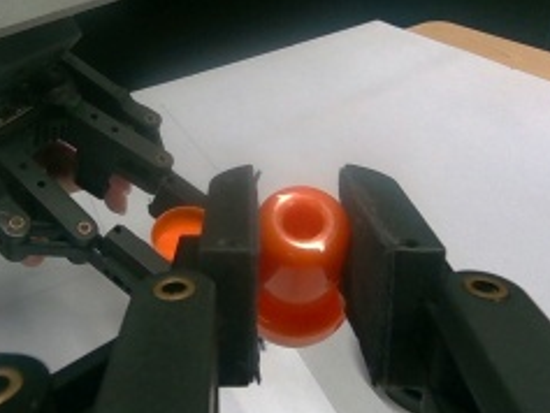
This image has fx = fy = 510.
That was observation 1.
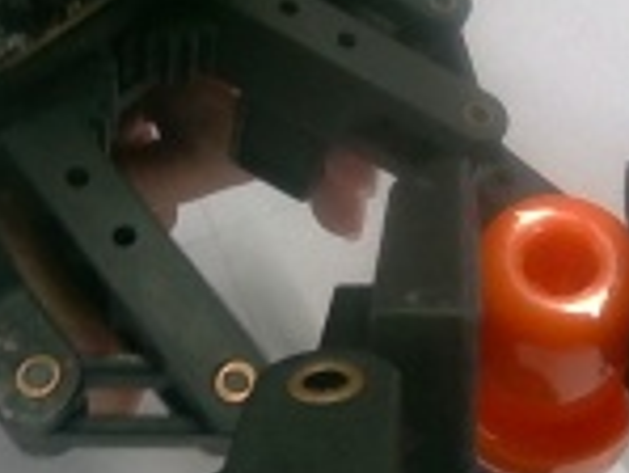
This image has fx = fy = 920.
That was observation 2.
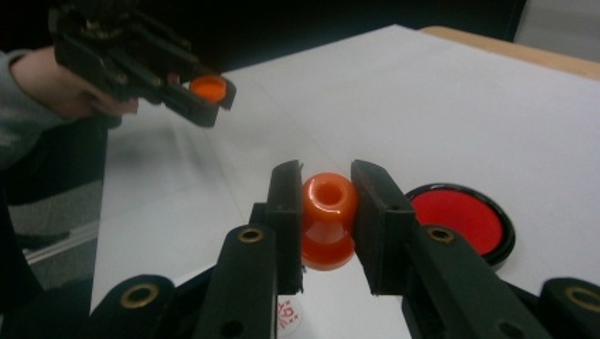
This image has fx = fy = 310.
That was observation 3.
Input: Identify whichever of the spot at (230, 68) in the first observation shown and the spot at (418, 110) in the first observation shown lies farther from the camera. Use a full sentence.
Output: Depth comparison of the spot at (230, 68) in the first observation shown and the spot at (418, 110) in the first observation shown: the farther is the spot at (230, 68) in the first observation shown.
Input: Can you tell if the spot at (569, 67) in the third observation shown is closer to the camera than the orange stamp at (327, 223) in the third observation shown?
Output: no
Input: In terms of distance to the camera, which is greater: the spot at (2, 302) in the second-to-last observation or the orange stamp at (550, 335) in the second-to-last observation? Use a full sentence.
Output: Between the spot at (2, 302) in the second-to-last observation and the orange stamp at (550, 335) in the second-to-last observation, the one lying at greater depth is the spot at (2, 302) in the second-to-last observation.
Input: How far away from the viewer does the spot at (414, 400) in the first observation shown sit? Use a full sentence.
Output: Measured from the camera, the spot at (414, 400) in the first observation shown is 213 mm away.
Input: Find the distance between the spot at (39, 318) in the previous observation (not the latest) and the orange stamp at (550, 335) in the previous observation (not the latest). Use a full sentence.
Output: The distance from the spot at (39, 318) in the previous observation (not the latest) to the orange stamp at (550, 335) in the previous observation (not the latest) is 64 mm.
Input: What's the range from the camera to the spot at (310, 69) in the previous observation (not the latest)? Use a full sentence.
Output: The distance from the camera to the spot at (310, 69) in the previous observation (not the latest) is 140 mm.
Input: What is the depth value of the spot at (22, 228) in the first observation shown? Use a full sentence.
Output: The depth at the spot at (22, 228) in the first observation shown is 168 mm.
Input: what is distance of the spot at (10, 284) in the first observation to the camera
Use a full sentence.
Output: The photo places the spot at (10, 284) in the first observation at a depth of 299 mm.
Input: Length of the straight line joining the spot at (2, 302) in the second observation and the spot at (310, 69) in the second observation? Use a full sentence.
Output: The spot at (2, 302) in the second observation and the spot at (310, 69) in the second observation are 54 mm apart.
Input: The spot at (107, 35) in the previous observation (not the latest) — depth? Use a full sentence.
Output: The estimated depth of the spot at (107, 35) in the previous observation (not the latest) from the camera is 132 mm.
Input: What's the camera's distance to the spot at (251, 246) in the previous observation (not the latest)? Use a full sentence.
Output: The photo places the spot at (251, 246) in the previous observation (not the latest) at a depth of 285 mm.
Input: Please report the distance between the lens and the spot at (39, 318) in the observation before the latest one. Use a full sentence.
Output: From the lens, the spot at (39, 318) in the observation before the latest one is about 118 mm away.
